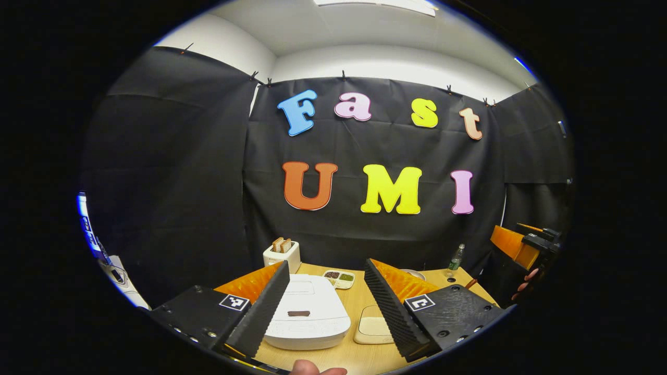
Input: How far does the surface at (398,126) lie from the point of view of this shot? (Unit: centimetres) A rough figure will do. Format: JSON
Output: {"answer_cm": 81}
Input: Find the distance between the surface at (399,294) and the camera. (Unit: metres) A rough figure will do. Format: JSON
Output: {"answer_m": 0.08}
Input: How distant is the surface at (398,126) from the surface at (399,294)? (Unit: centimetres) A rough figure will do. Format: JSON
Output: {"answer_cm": 93}
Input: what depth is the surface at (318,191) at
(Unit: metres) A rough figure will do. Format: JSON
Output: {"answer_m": 0.89}
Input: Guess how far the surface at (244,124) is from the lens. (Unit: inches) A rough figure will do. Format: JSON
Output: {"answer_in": 32}
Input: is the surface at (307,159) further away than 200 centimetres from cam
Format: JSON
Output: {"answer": false}
